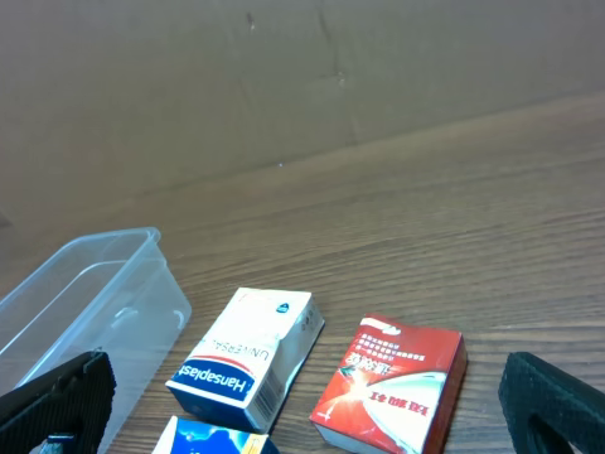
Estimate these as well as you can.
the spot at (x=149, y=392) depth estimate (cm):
34.8
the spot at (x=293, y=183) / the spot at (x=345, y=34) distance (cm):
21.2
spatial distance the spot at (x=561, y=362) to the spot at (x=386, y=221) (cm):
21.9
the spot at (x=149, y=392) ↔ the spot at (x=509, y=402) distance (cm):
32.8
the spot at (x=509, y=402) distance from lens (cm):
9.2
